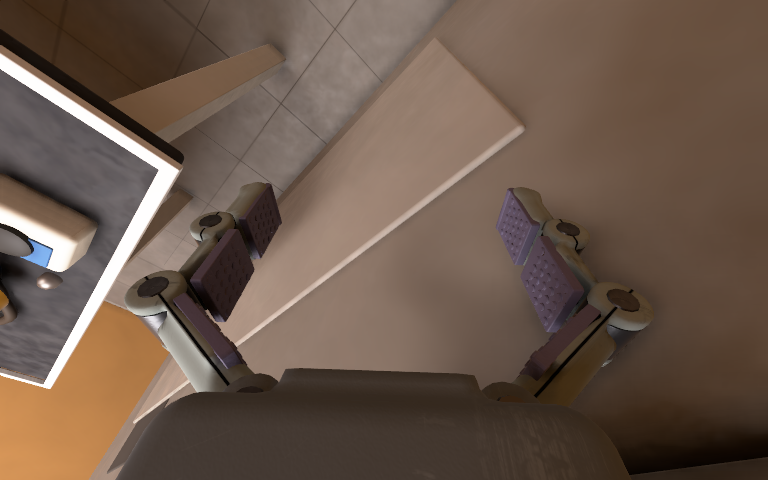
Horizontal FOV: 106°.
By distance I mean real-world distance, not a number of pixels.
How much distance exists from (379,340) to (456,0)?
0.996m

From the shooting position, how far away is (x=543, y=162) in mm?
184

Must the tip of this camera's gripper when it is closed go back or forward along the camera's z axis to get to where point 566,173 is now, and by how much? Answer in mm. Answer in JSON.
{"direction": "forward", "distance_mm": 26}

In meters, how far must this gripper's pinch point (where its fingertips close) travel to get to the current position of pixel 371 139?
0.453

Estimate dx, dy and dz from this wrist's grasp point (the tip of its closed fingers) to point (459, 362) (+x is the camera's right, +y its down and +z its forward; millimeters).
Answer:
(36, 78, 6)

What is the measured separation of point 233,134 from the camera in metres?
1.091

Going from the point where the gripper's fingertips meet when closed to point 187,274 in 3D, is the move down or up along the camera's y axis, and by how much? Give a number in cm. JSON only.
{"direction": "down", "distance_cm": 2.8}

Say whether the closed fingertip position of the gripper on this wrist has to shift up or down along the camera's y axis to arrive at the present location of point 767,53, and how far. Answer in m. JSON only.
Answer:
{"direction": "up", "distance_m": 0.062}

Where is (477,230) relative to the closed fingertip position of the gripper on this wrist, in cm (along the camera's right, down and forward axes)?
(6.0, 1.1, 5.3)

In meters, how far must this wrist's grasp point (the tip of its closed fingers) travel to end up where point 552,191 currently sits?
0.098

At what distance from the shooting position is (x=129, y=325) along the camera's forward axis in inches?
71.11

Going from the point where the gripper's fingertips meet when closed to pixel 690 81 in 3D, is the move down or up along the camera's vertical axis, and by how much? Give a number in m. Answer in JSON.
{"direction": "up", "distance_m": 0.060}

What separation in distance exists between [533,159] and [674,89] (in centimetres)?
7.0

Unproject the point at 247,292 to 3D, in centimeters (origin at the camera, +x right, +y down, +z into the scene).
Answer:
(-27.0, 10.4, 57.4)

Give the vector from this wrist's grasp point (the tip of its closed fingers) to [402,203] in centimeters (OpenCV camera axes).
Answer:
(1.6, -1.9, 15.0)

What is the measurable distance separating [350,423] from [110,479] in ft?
2.635

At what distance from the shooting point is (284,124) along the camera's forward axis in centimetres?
106.1

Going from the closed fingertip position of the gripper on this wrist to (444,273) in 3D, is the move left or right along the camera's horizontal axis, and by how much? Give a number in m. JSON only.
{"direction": "right", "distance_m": 0.038}

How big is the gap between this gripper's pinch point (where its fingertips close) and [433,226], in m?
0.102

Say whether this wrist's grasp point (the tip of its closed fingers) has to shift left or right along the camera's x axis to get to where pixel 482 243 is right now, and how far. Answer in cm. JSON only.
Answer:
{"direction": "right", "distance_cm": 6.0}
